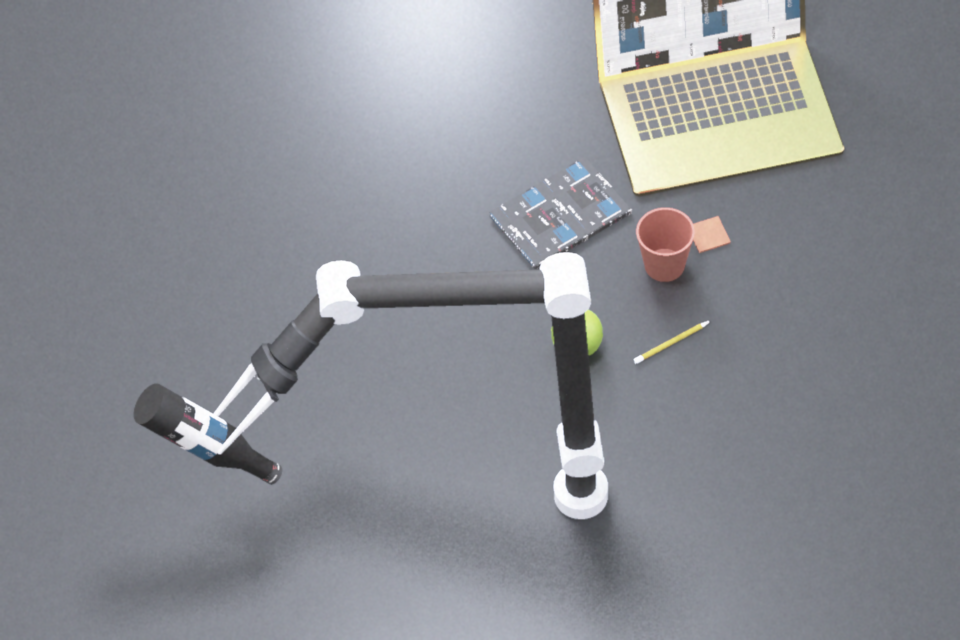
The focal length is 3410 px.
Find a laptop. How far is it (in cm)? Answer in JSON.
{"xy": [710, 89], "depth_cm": 523.1}
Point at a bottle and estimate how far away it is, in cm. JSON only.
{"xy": [200, 433], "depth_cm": 456.3}
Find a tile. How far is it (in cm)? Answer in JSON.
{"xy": [709, 235], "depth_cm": 509.3}
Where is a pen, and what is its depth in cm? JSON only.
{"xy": [670, 342], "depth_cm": 498.7}
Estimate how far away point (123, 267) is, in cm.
509.8
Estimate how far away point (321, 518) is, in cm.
484.9
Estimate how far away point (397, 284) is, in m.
4.486
